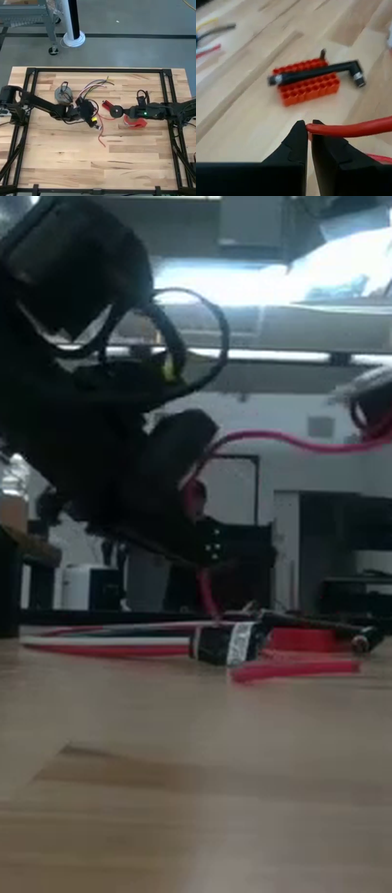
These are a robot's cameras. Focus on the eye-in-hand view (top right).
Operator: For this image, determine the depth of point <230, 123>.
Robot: Close to 17.8 cm.
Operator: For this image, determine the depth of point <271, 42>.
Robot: Close to 25.1 cm.
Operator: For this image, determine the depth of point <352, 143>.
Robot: Close to 16.3 cm.
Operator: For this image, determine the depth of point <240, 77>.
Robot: Close to 21.4 cm.
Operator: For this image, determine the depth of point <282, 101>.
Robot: Close to 18.2 cm.
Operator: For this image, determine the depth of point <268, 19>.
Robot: Close to 28.5 cm.
